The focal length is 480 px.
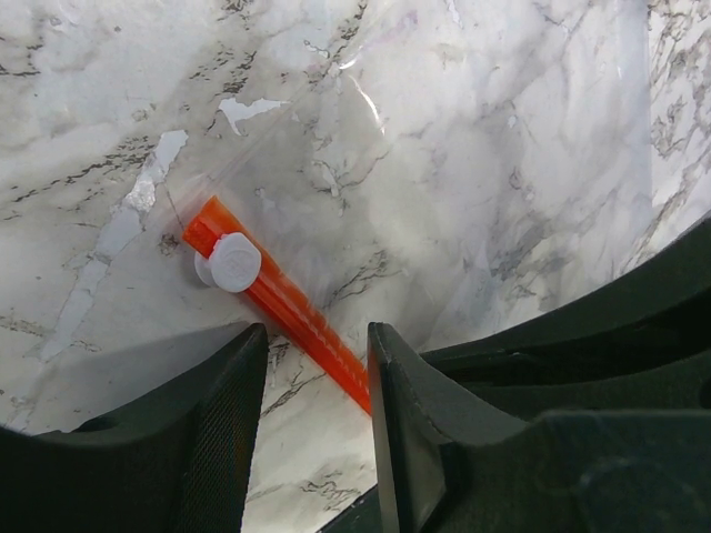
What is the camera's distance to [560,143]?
24.7 centimetres

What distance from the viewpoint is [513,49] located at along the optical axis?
197mm

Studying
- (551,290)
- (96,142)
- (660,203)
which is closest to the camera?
(96,142)

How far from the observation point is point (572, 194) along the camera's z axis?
27.4 cm

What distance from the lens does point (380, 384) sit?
0.11 metres

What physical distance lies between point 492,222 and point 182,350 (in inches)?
5.95

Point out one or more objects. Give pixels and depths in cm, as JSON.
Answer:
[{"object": "zipper", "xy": [292, 312], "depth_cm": 15.5}]

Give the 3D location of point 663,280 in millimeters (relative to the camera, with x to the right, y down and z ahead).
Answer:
(83, 4, 132)

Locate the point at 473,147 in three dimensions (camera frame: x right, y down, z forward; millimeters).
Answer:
(48, -49, 198)

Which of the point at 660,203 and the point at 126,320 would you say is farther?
the point at 660,203

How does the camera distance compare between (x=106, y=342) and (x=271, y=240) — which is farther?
(x=271, y=240)

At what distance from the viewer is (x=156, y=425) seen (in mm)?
70

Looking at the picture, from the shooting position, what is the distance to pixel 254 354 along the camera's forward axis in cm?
12.5

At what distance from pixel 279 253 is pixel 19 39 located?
81mm

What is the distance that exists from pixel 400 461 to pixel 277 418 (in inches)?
3.83

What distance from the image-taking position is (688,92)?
0.35 m

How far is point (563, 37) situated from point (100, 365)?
22.7cm

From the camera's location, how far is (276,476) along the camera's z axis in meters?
0.18
